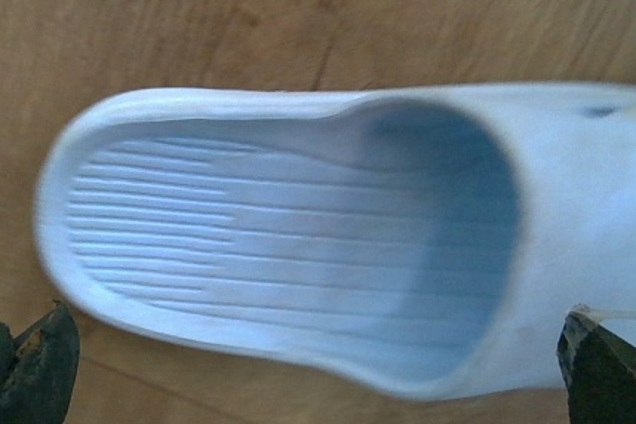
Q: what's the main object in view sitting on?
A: a brown wooden surface
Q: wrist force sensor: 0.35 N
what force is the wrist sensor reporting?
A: The wrist force sensor reads 0.35 N.
Q: Looking down the gripper's axis, how far ahead of the tips is the floor slide near <291, 232>?
A: roughly 3.3in
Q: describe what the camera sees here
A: A pale bluish-white slip-on shoe with a ridged insole lies on a brown wood surface, with dark gripper fingertips at the lower left and right edges.
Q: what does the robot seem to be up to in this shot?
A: It looks to be lining up to grasp the slipper.
